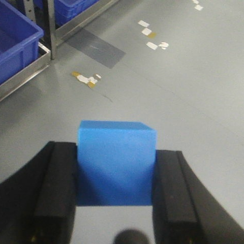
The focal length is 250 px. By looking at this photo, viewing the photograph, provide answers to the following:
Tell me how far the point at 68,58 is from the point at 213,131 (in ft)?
2.865

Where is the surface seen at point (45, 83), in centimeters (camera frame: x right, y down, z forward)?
(-40.0, -20.2, 127.9)

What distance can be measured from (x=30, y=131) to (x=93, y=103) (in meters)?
0.292

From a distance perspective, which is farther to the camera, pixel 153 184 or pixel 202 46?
pixel 202 46

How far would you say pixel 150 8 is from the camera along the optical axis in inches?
76.33

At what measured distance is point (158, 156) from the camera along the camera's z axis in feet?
0.355

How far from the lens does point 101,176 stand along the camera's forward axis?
105 millimetres

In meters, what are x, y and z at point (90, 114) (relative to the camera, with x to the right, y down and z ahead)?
(-0.126, -0.032, 1.001)

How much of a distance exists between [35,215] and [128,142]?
0.147 ft

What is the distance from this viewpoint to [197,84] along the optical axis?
3.858 ft

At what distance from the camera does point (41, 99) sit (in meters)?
1.142

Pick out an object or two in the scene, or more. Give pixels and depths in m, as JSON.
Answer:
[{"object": "blue block", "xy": [116, 165], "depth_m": 0.104}]

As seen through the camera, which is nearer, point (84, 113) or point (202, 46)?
point (84, 113)

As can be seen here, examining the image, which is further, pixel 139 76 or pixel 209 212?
pixel 139 76

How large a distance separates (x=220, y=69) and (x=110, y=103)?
73.1 centimetres

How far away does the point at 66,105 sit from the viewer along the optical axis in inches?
45.99

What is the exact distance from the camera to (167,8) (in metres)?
1.963

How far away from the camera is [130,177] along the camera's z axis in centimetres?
10.6
